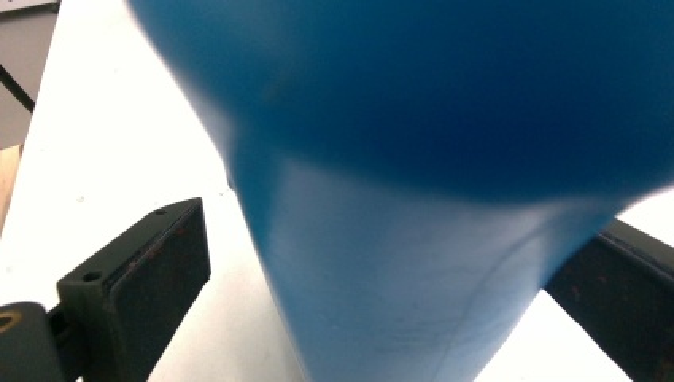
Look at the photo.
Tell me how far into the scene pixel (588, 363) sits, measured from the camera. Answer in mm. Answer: About 152 mm from the camera.
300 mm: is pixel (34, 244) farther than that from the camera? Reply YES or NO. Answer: NO
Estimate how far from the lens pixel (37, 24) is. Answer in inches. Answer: Roughly 74 in from the viewpoint.
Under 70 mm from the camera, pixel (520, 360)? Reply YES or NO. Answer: NO
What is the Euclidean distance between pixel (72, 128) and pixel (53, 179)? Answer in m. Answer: Somewhere around 0.05 m.
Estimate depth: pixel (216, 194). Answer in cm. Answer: Approximately 21 cm.
